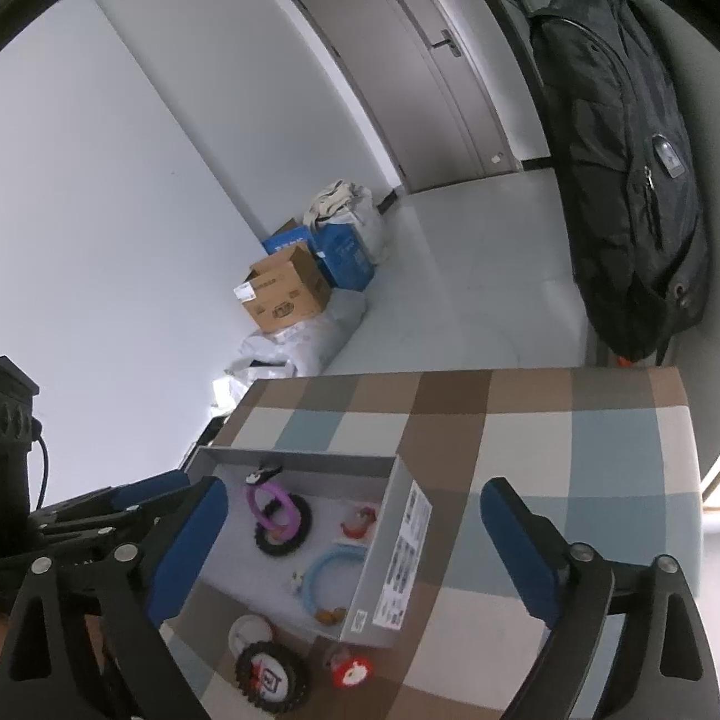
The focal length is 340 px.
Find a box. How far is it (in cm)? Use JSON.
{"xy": [283, 291], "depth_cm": 108.9}
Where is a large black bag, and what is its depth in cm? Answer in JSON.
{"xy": [624, 251], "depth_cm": 24.4}
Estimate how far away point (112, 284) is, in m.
0.81
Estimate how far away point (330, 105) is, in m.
1.60
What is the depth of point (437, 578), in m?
0.17
